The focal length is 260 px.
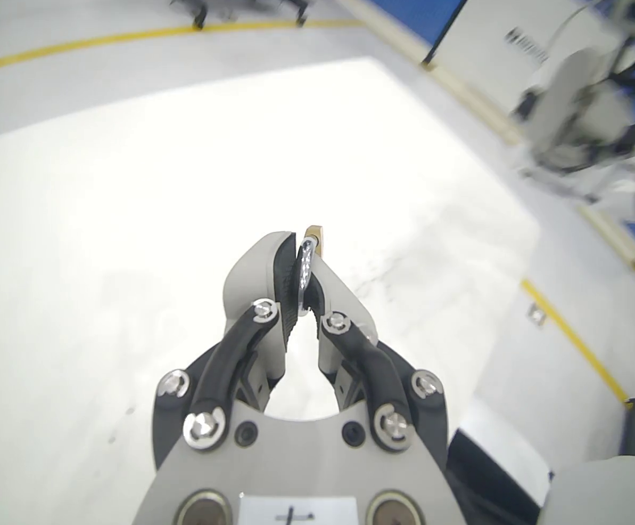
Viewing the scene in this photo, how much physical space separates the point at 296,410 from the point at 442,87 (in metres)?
3.277

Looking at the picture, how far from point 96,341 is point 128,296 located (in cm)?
4.6

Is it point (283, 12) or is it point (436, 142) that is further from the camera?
point (283, 12)

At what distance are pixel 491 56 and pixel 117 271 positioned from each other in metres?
3.351

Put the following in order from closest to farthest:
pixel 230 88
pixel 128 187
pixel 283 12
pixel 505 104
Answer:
pixel 128 187, pixel 230 88, pixel 283 12, pixel 505 104

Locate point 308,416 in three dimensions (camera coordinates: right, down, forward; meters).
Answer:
(-0.009, 0.151, 0.249)

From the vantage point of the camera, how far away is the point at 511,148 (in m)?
2.533

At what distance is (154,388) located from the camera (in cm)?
21.0

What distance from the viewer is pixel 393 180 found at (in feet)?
1.477

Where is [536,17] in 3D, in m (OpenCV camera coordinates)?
(1.837, -2.035, 1.889)

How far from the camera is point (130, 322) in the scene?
8.75 inches

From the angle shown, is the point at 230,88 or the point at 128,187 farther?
the point at 230,88

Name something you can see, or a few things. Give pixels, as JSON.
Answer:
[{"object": "silver shackle", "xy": [304, 266]}]

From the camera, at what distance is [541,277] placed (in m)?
1.712

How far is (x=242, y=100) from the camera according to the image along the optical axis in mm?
394

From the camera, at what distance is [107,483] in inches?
6.81

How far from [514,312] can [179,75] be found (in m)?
2.363

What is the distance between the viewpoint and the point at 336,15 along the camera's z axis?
96.62 inches
